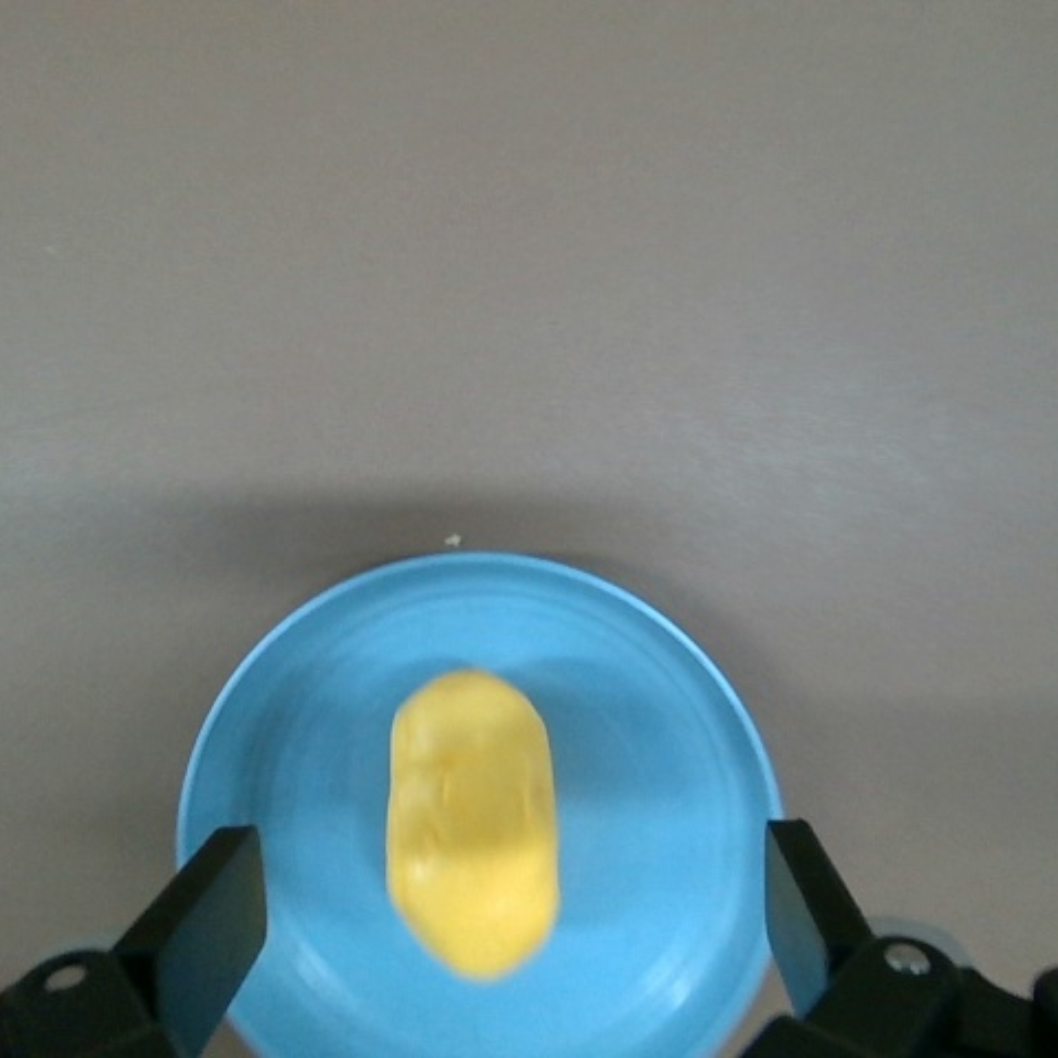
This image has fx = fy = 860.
How long is the potato from one end to the other? Answer: About 9 cm.
Set the gripper width for the potato: how wide is it? Answer: Close to 5 cm.
How far from the camera would you say the plate is? Answer: I'd say 29 cm.
